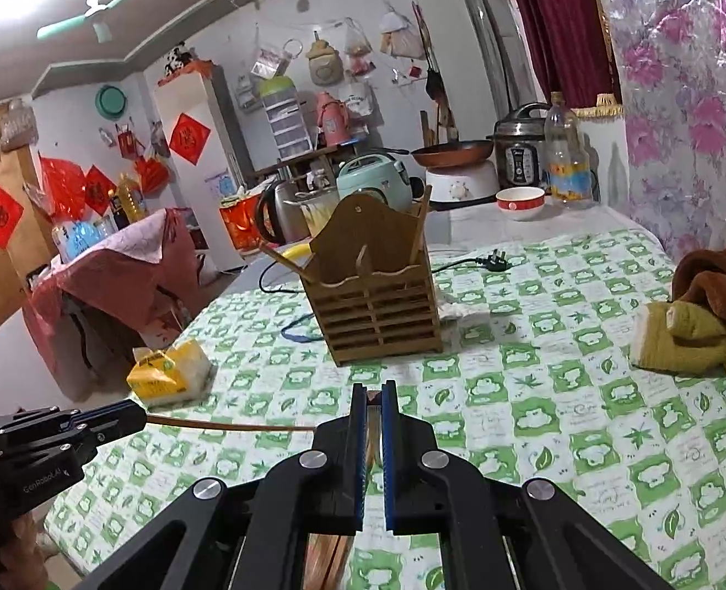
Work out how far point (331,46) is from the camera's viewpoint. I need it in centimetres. 199.9
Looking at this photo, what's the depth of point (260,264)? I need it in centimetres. 94.6
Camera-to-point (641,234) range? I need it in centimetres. 47.9
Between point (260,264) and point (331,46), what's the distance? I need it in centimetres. 203.3
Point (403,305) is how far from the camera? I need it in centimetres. 38.4
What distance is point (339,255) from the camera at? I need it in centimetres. 42.6
